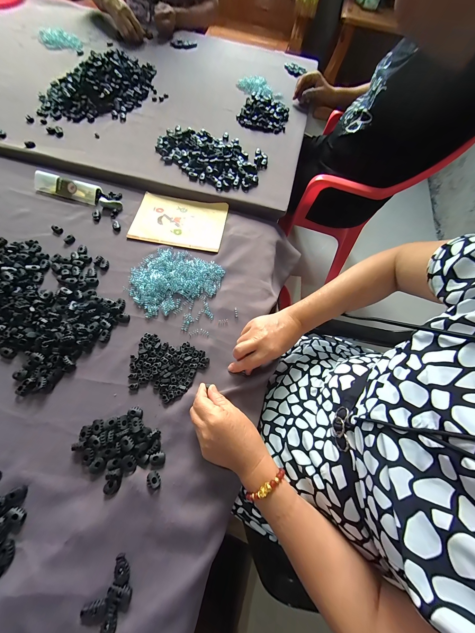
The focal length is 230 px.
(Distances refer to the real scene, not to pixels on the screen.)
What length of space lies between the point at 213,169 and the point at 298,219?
0.411 metres

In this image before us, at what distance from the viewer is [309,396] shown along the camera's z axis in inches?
14.61

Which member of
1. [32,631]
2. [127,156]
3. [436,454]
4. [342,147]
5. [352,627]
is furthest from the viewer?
[342,147]

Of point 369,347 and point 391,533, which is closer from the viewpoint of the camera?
point 391,533

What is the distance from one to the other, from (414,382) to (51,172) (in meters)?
0.846

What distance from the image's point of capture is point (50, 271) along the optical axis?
0.462m

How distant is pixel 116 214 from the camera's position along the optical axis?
1.771ft

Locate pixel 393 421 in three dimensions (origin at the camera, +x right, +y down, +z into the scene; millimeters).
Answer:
(157, 105, 227)

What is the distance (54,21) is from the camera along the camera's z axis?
96.3 cm

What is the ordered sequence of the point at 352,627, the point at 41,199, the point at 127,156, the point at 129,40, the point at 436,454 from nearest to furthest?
the point at 436,454, the point at 352,627, the point at 41,199, the point at 127,156, the point at 129,40

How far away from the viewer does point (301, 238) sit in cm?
117.9

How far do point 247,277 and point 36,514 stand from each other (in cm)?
49.9

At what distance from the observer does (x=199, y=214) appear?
1.810ft

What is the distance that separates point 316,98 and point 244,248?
2.190ft

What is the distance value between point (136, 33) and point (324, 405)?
1.436m

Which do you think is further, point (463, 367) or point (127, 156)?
point (127, 156)

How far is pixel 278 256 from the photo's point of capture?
561mm

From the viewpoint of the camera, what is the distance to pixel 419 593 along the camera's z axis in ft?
0.557

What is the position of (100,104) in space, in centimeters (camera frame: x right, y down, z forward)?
(-40.5, -62.9, 66.8)

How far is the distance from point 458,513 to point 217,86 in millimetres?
1193

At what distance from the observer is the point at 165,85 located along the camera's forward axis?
74.1 cm

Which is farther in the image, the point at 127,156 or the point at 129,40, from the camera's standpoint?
the point at 129,40

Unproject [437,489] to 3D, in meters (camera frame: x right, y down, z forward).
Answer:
(0.166, 0.144, 0.188)
